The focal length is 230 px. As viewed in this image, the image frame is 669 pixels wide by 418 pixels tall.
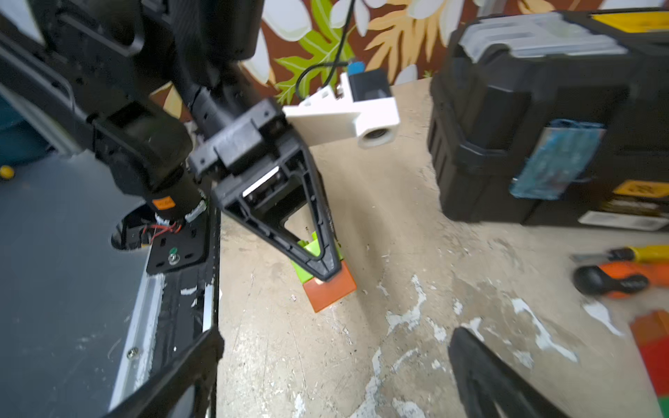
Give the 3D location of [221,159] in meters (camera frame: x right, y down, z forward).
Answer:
(-0.067, -0.027, 0.141)

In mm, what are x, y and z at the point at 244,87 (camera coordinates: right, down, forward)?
(-69, -88, 184)

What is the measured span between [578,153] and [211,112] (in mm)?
313

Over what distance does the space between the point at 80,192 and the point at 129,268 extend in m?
0.23

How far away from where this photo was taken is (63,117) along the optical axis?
22.9 centimetres

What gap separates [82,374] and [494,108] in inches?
18.06

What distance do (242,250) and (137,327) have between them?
13.0 cm

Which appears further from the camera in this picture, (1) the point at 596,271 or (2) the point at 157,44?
(1) the point at 596,271

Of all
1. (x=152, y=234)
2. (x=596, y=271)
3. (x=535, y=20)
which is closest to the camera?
(x=596, y=271)

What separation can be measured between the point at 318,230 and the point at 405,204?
0.23 metres

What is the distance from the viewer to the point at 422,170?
0.39m

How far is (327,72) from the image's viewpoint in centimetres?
59.3

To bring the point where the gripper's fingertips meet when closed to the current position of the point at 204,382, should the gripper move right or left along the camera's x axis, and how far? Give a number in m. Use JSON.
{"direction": "left", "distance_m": 0.047}

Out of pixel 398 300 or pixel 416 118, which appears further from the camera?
pixel 416 118

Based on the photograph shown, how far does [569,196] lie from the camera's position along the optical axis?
25.8cm

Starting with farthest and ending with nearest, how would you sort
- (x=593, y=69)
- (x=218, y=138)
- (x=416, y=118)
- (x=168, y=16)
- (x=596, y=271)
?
1. (x=416, y=118)
2. (x=596, y=271)
3. (x=593, y=69)
4. (x=168, y=16)
5. (x=218, y=138)

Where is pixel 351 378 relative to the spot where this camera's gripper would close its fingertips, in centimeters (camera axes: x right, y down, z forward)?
(1.7, 9.6, 12.2)

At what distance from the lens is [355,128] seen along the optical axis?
176mm

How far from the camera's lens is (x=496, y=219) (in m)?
0.30

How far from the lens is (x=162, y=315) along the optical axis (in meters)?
0.27

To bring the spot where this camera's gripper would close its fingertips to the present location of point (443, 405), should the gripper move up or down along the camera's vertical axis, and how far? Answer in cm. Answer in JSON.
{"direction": "down", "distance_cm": 10.6}

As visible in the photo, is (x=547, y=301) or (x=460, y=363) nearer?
(x=460, y=363)

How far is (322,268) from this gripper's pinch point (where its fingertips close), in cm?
5.5

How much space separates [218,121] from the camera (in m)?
0.17

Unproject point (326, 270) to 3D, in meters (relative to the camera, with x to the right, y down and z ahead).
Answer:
(-0.004, 0.036, 0.147)

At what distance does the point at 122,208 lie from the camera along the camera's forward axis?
1.249ft

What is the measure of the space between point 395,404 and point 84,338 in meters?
0.33
